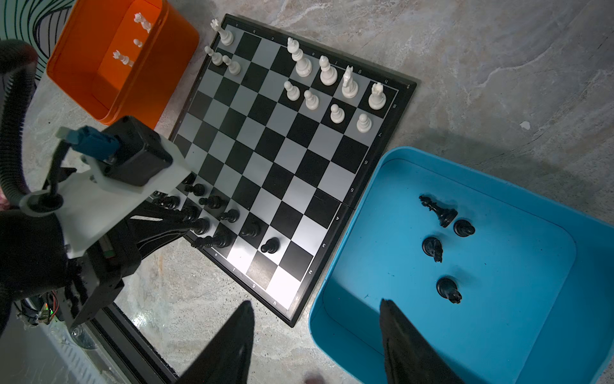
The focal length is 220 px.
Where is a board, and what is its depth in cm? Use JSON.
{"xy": [286, 165], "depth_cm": 25.7}
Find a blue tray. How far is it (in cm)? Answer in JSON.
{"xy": [529, 327], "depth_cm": 19.4}
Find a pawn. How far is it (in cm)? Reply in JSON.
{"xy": [312, 101], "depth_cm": 24.6}
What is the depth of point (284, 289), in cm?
24.4
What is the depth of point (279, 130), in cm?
26.5
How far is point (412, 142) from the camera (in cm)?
23.7
